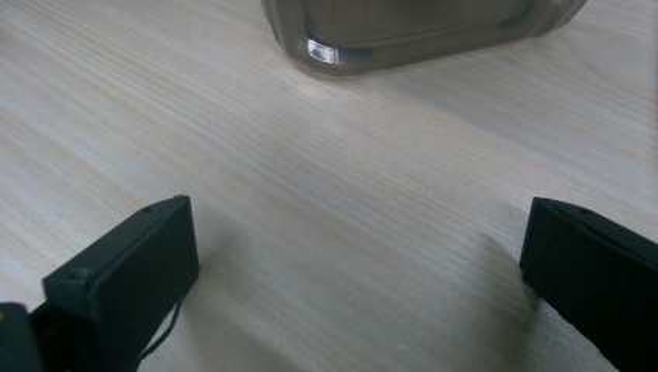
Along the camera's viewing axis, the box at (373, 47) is 13.4 centimetres out.
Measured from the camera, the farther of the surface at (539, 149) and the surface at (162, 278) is the surface at (539, 149).
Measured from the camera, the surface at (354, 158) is 11.3 centimetres away.
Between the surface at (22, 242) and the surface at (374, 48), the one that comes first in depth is the surface at (22, 242).
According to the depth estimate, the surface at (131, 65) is 13.3 centimetres from the camera.
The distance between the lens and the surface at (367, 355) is 8.7 centimetres.
